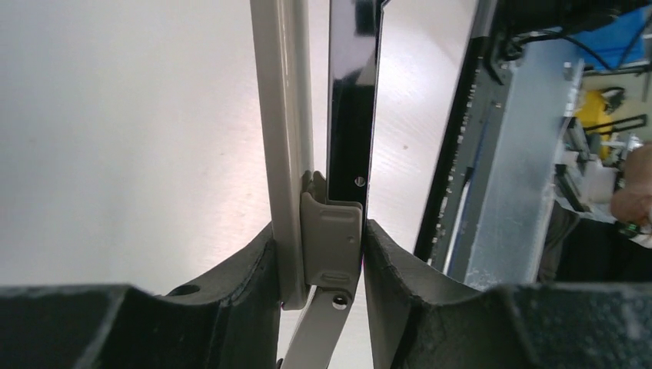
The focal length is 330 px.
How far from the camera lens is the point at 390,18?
299 mm

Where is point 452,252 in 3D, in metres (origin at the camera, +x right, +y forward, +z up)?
(0.168, 0.449, -0.088)

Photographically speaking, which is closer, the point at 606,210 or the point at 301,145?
the point at 301,145

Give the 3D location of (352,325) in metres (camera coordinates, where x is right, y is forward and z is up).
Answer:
(0.023, 0.323, -0.135)

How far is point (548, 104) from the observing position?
2.253ft

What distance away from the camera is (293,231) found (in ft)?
0.364

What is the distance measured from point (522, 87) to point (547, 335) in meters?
0.638

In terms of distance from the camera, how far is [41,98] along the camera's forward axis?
0.468 ft

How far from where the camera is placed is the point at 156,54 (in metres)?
0.172

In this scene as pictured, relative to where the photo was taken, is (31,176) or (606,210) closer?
(31,176)

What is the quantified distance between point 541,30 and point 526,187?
31.0 cm

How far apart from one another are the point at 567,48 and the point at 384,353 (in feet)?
2.975

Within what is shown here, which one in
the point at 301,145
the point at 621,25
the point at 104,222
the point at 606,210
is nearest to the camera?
the point at 301,145

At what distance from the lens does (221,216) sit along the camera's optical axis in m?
0.209

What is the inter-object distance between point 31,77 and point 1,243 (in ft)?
0.236

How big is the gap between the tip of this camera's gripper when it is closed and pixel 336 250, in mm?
31

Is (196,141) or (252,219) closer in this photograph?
(196,141)

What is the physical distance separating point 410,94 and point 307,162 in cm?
25.8

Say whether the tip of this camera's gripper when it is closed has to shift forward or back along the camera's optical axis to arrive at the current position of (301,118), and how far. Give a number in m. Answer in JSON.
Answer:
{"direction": "back", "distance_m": 0.045}

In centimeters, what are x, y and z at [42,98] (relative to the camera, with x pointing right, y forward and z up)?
(-12.5, 14.3, 3.9)

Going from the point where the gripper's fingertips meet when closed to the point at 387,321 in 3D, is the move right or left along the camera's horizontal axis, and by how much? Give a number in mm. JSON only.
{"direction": "right", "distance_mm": 17}

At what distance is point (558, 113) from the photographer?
2.467ft

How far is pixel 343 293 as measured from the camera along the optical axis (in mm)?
126

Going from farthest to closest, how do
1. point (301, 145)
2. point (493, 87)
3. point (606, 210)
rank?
point (606, 210) > point (493, 87) > point (301, 145)

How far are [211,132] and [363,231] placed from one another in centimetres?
12.2

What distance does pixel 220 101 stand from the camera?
0.199 metres

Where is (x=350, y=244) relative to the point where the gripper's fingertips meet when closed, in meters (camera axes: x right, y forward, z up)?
(0.010, -0.030, -0.003)
